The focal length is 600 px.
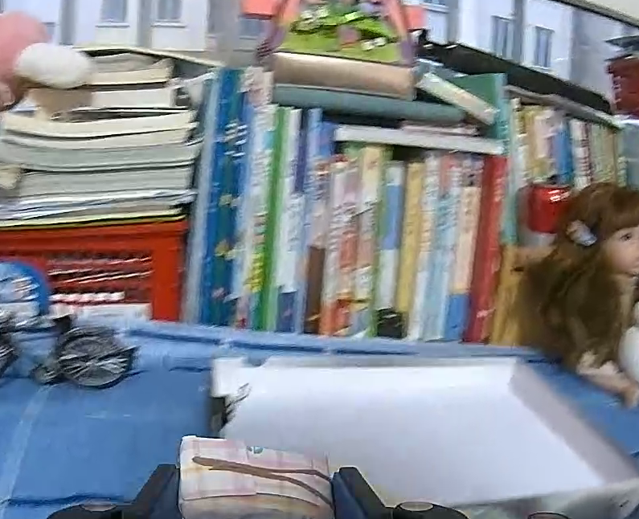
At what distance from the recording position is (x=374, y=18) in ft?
2.22

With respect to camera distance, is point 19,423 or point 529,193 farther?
point 529,193

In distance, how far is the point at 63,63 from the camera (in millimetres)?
509

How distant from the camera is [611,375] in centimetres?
57.8

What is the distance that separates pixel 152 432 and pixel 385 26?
525 millimetres

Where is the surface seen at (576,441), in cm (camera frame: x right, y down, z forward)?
(21.4, 14.2, 44.5)

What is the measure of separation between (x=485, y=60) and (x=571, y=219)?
22.1 cm

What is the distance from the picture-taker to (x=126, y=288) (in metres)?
0.57

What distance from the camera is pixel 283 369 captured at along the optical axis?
20.05 inches

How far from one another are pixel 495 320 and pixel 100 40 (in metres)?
0.67

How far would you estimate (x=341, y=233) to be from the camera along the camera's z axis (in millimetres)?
660

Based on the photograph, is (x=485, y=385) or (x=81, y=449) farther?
(x=485, y=385)

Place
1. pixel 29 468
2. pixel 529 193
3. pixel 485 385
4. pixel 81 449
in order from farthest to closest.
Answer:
pixel 529 193 → pixel 485 385 → pixel 81 449 → pixel 29 468

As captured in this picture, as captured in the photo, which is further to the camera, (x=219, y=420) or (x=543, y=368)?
(x=543, y=368)

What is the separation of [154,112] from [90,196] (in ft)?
0.33

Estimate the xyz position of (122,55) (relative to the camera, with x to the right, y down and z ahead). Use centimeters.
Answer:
(-18.9, -20.6, 54.9)

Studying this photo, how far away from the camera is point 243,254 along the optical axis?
611mm

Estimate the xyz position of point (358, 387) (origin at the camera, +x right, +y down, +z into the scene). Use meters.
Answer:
(0.035, 0.112, 0.519)

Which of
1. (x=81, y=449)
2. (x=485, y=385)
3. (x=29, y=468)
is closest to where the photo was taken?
(x=29, y=468)

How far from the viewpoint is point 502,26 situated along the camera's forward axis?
91.2cm

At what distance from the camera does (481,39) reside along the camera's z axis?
0.91 meters

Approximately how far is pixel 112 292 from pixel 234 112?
212 millimetres

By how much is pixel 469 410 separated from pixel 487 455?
0.07 meters
